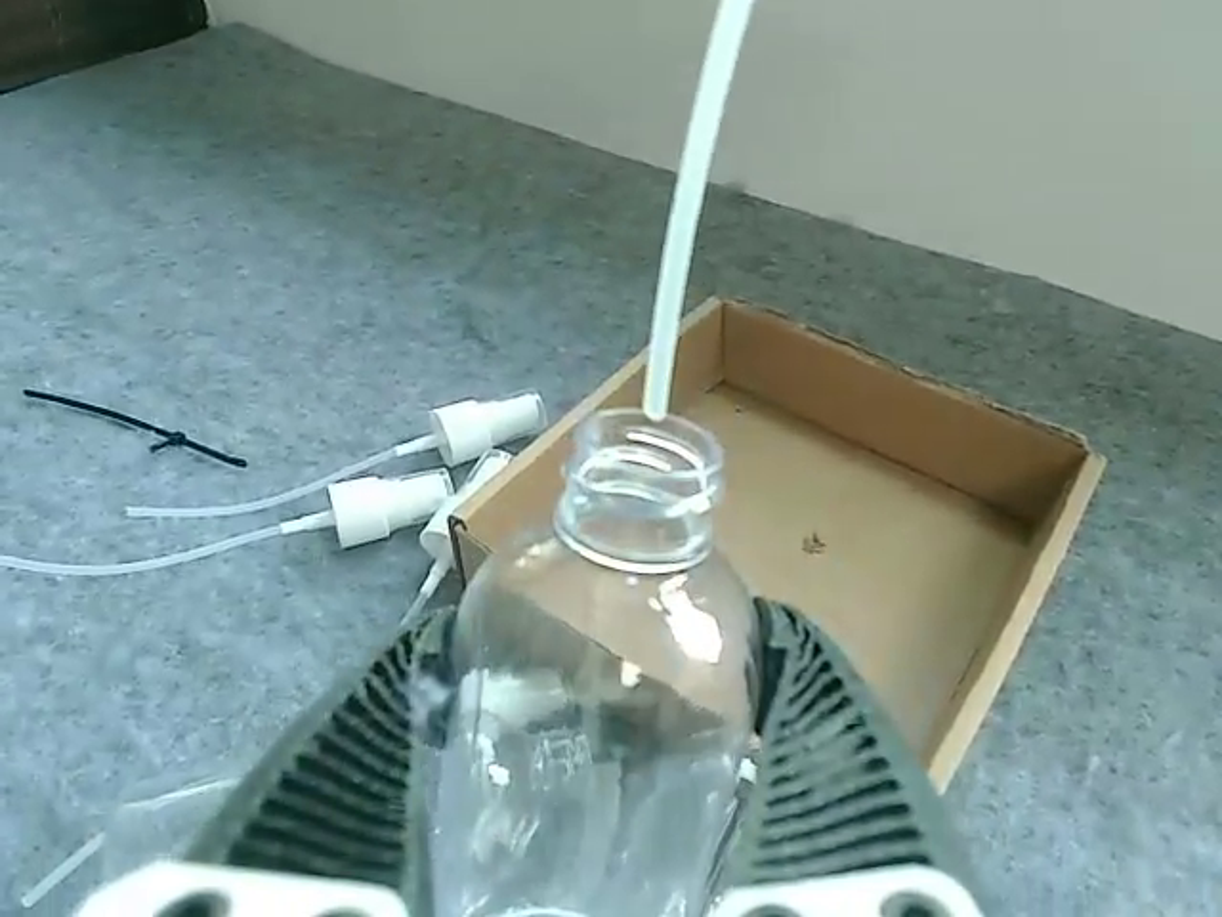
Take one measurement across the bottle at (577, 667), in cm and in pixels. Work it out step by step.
Actual size ≈ 4.0 cm
Endpoints: (451, 654), (756, 687)
Size in the image = √((756 − 451)² + (687 − 654)²) = 307 px
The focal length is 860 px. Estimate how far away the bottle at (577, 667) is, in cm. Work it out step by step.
Distance = focal length × actual size / size in the image = 860 × 4.0 / 307 = 11.2 cm
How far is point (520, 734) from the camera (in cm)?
11.0
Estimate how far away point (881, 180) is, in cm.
45.0
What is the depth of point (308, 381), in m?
0.365
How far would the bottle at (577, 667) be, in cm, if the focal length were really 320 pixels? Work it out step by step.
Distance = focal length × actual size / size in the image = 320 × 4.0 / 307 = 4.2 cm
